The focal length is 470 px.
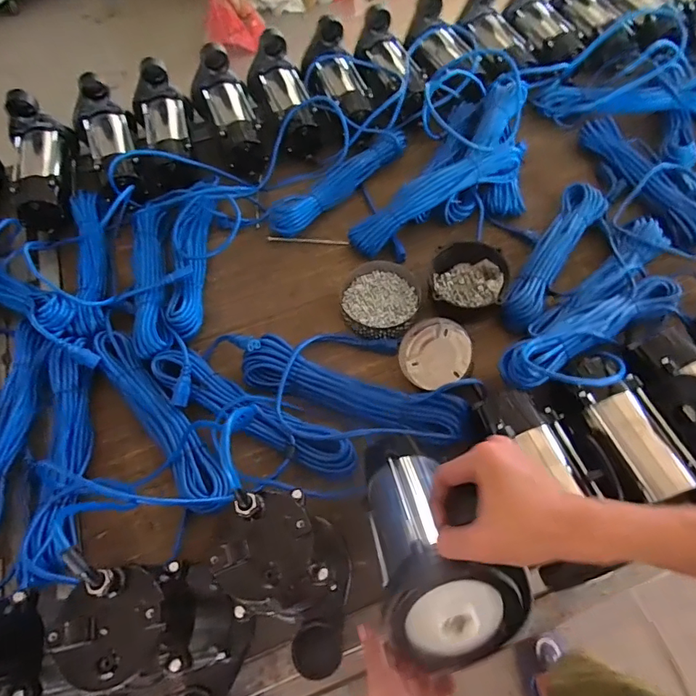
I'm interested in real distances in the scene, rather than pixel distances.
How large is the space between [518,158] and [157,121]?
2.440 ft

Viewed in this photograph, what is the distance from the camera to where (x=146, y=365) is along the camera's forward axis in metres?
0.725

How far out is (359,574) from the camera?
0.588 metres

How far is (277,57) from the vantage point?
1.020m

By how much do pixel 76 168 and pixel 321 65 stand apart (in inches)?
23.56

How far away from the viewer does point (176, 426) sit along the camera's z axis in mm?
676

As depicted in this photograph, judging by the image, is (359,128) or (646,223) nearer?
(646,223)

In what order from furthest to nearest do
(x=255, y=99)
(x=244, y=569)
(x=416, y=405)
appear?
1. (x=255, y=99)
2. (x=416, y=405)
3. (x=244, y=569)

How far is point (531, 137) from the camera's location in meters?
1.025

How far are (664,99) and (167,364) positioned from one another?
1095mm

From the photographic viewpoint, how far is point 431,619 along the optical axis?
37.8 centimetres

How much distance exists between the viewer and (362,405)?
695 mm

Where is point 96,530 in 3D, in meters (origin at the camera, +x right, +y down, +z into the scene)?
(-0.345, 0.250, 0.641)

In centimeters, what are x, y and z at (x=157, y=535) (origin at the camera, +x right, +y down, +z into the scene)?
(-26.3, 25.9, 64.6)

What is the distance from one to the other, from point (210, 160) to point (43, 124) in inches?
13.90

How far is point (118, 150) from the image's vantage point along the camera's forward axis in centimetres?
97.5

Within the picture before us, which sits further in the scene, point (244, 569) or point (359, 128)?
point (359, 128)

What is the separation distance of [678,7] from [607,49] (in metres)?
0.205

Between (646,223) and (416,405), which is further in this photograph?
(646,223)

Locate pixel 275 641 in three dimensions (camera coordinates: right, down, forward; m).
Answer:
(-0.084, 0.341, 0.543)

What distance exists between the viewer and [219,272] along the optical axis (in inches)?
34.68

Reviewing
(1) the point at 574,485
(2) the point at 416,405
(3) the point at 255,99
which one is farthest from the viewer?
(3) the point at 255,99

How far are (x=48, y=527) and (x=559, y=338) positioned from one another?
28.81 inches
